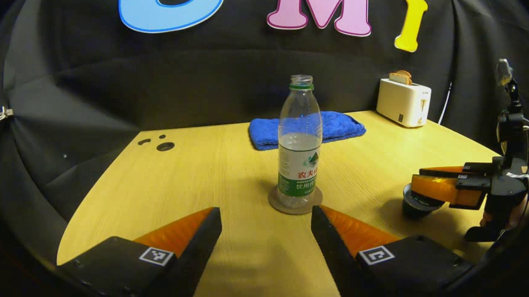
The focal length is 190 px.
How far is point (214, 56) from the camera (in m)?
0.499
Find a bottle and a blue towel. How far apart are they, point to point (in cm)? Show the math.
Bottle: pixel (300, 130), depth: about 23.8 cm
Blue towel: pixel (343, 127), depth: about 54.8 cm
Gap across the image: about 18.7 cm
Depth gap = 54.8 - 23.8 = 31.0 cm
Straight-line distance = sqrt(gap across the image^2 + depth gap^2) = sqrt(18.7^2 + 31.0^2) = 36.2 cm
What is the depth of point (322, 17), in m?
0.489
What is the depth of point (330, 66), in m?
0.599
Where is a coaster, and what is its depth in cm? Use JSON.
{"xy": [316, 199], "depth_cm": 29.9}
